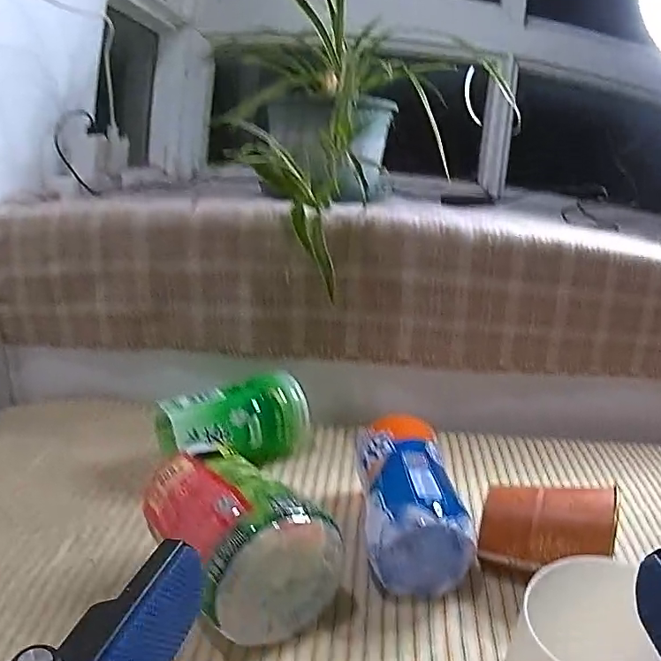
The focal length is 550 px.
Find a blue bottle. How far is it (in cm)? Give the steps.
Pixel: (414, 511)
Endpoints: (364, 512), (462, 503)
Size in the image = √((462 - 364)² + (512 - 503)²) = 98 px
Real size ≈ 5.9 cm
Distance from the camera = focal length × real size / size in the image = 550 × 5.9 / 98 = 33.1 cm
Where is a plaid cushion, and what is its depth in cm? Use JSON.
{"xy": [396, 290], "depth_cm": 48.2}
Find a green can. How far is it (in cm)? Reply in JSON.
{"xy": [237, 414], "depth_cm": 40.8}
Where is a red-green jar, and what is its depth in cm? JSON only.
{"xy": [254, 546], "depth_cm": 24.0}
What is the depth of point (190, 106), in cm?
100.4
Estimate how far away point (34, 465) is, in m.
0.38
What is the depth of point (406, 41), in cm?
101.0
